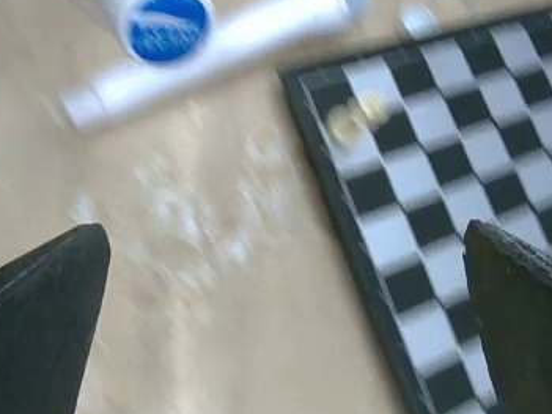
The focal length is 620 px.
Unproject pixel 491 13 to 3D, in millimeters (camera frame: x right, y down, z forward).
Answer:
(189, -169, 526)

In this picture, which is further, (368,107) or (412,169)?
(412,169)

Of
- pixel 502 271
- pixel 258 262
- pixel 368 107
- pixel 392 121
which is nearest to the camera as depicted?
pixel 502 271

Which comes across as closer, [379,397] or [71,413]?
[71,413]

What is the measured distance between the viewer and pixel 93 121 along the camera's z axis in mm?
389

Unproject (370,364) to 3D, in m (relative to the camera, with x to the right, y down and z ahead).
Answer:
(0.064, 0.106, 0.427)

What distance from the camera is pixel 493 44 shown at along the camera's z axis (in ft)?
1.612

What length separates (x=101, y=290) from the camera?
5.84 inches

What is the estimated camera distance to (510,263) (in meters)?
0.120

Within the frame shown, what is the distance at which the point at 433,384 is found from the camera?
1.361ft

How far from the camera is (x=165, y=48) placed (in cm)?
18.0

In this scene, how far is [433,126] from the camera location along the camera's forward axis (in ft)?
1.500

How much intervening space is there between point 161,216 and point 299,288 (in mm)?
104

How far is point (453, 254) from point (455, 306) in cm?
3.6

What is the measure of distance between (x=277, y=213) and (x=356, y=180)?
0.059m

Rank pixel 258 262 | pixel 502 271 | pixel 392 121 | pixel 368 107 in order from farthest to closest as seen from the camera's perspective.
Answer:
pixel 392 121, pixel 258 262, pixel 368 107, pixel 502 271

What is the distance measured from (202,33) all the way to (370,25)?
332 mm

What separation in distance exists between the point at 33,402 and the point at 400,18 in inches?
17.70

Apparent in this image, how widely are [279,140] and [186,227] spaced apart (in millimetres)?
91

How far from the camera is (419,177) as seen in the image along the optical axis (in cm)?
44.4

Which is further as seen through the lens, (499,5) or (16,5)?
(499,5)

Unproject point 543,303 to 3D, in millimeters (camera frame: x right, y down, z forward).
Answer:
(45, 16, 104)

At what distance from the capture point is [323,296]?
427mm
